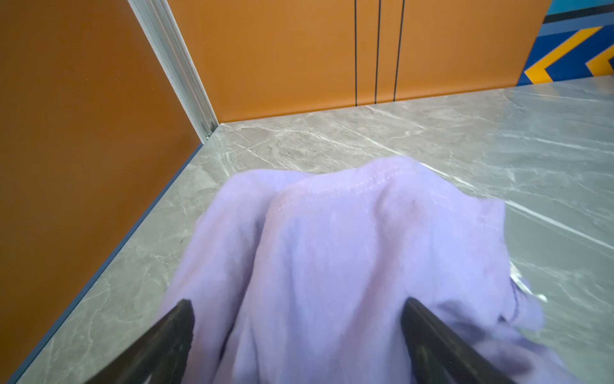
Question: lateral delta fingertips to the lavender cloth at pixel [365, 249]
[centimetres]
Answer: It's 3.4 cm right.

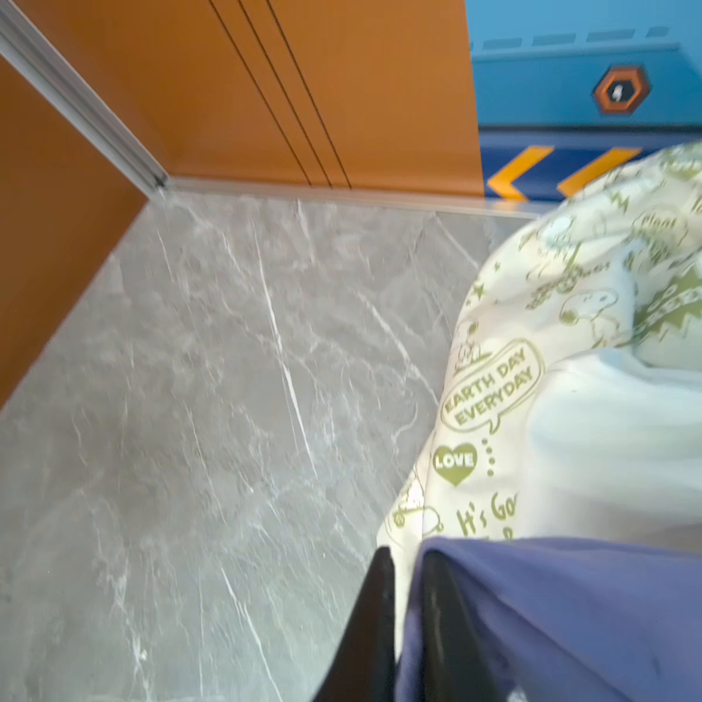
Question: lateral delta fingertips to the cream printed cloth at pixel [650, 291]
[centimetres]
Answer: It's 16.8 cm right.

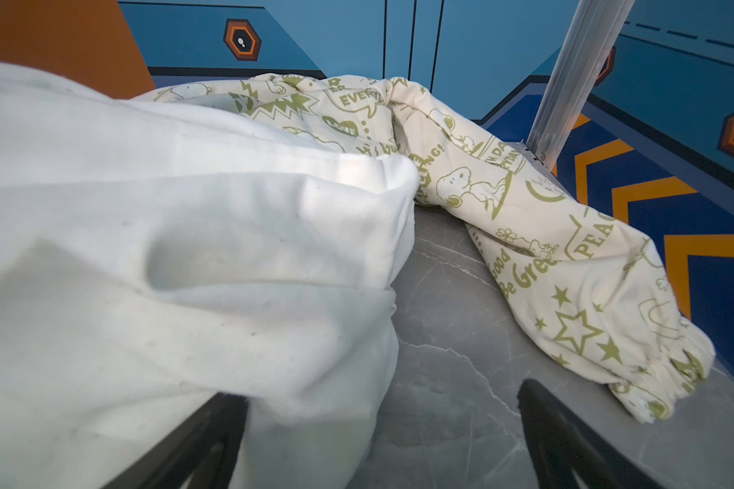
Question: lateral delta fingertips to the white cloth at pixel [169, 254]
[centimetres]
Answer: It's 5.0 cm left.

